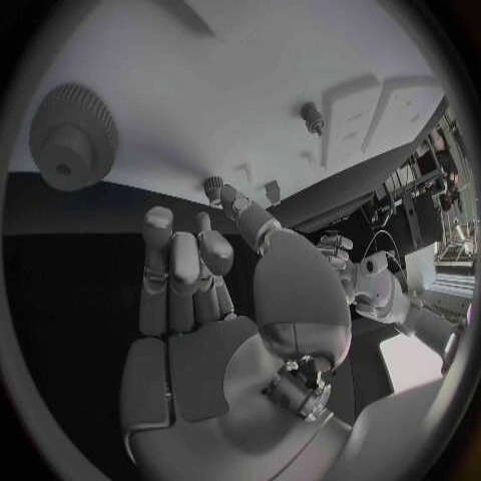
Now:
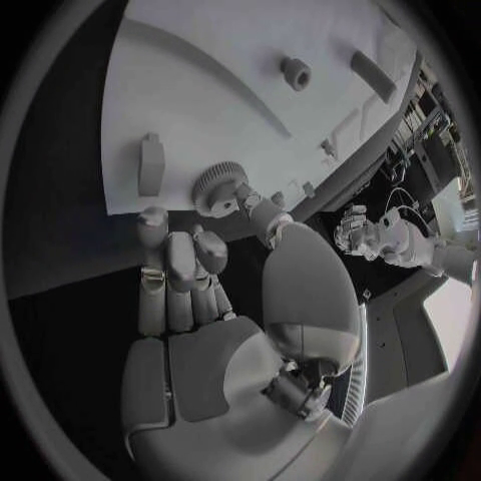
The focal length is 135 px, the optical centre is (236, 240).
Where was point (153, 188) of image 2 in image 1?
moved
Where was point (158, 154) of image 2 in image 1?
moved
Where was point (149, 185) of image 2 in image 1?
moved
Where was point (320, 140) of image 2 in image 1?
[299, 97]
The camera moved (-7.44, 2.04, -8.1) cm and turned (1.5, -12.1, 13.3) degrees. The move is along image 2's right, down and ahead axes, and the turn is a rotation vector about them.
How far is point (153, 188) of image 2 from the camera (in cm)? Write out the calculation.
Same point in image 1: it moved, so can't triangulate
Depth by eye ≈ 6.4 cm
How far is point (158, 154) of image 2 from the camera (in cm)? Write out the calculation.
Same point in image 1: it moved, so can't triangulate
Depth by eye ≈ 5.5 cm
